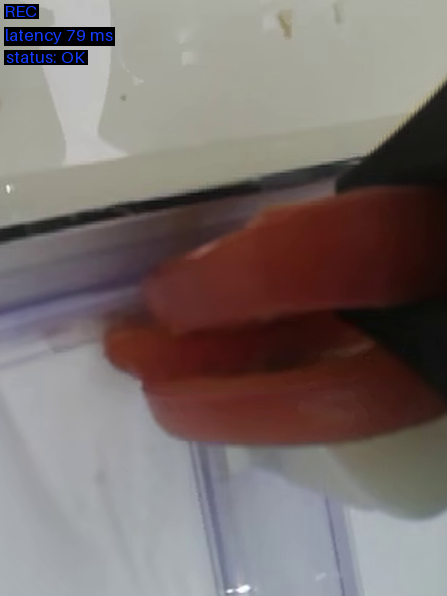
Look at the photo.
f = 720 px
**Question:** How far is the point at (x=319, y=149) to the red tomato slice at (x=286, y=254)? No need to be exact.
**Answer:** 75 mm.

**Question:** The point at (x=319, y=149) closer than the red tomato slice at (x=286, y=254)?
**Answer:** No.

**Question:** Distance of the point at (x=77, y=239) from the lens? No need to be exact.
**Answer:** 134 mm.

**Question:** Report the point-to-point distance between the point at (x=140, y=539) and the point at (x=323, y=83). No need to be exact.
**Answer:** 105 mm.

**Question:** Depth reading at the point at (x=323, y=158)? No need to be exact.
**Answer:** 163 mm.

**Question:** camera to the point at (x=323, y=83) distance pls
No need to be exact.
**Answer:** 162 mm.

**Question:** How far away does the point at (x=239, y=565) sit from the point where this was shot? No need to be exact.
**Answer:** 157 mm.

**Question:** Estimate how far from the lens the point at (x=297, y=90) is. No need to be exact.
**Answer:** 158 mm.

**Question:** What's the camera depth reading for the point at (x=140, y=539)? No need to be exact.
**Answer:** 144 mm.

